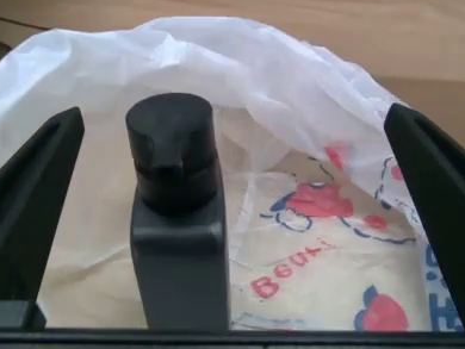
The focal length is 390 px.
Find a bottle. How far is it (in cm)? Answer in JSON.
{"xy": [179, 251], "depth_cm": 14.0}
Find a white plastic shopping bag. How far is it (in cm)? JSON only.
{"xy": [327, 234], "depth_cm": 26.5}
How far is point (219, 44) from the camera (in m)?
0.269
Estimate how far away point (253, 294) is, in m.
0.230
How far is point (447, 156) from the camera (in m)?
0.096
